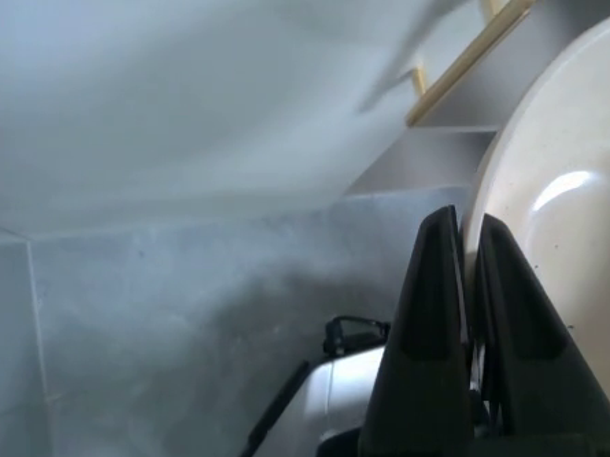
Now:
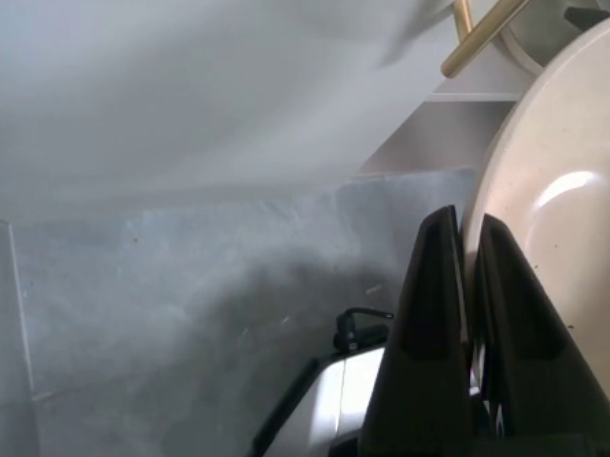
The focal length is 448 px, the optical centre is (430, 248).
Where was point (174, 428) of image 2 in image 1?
[175, 429]
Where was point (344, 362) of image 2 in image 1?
[332, 366]
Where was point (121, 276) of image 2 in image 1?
[127, 287]
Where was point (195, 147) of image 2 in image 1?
[202, 175]
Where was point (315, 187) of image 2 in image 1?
[308, 205]
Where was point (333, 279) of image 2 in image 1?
[324, 289]
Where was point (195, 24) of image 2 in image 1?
[210, 92]
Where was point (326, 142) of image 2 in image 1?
[316, 169]
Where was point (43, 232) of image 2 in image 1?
[57, 246]
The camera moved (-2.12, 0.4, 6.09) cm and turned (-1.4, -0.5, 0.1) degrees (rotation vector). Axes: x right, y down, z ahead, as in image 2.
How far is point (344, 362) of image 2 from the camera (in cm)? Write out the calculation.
In image 1: (332, 366)
Lens distortion: small
With the camera's turn undone = (332, 366) rotated by (1.4, 0.5, -0.1) degrees = (337, 354)
Parallax in y = 354 − 362 = -8 px, too small to triangulate
Depth ≈ 54.5 cm
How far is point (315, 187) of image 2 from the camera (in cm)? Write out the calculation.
In image 1: (308, 205)
Lens distortion: small
With the camera's turn undone = (308, 205) rotated by (1.4, 0.5, -0.1) degrees = (312, 194)
Parallax in y = 194 − 187 = 7 px, too small to triangulate
Depth ≈ 65.7 cm
